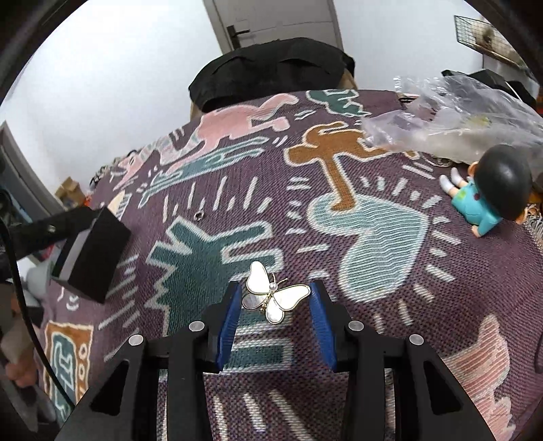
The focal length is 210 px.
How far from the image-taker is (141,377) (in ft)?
0.148

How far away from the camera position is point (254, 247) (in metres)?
0.186

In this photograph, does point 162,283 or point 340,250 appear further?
point 162,283

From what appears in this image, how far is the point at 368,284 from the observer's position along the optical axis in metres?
0.139

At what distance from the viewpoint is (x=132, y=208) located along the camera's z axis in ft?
0.973

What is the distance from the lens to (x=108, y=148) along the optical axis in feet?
4.587

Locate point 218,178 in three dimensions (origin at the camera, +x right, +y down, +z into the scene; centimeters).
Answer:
(-7.6, -7.4, 27.0)

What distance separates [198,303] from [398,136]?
0.261 meters

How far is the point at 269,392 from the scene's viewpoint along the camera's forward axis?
107 mm

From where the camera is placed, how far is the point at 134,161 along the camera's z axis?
16.20 inches

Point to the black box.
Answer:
(92,254)

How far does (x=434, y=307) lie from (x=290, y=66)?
61.3 cm

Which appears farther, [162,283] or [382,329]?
[162,283]

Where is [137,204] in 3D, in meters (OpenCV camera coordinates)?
(-0.232, -0.049, 0.298)

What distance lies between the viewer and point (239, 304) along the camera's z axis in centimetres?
10.4

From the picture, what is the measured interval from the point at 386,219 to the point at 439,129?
0.121 m

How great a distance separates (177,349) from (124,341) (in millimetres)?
167

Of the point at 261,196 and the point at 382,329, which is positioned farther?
the point at 261,196
